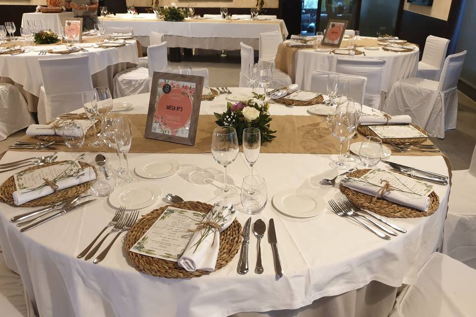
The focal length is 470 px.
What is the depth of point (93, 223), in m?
1.487
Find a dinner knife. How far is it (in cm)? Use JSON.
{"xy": [56, 215], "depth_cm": 151.3}
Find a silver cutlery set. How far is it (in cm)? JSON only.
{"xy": [364, 218], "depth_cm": 151.1}
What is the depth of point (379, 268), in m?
1.437
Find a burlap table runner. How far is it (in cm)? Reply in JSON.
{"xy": [286, 137], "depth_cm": 209.6}
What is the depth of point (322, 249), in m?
1.385
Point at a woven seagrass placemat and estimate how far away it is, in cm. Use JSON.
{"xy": [173, 267], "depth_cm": 130.5}
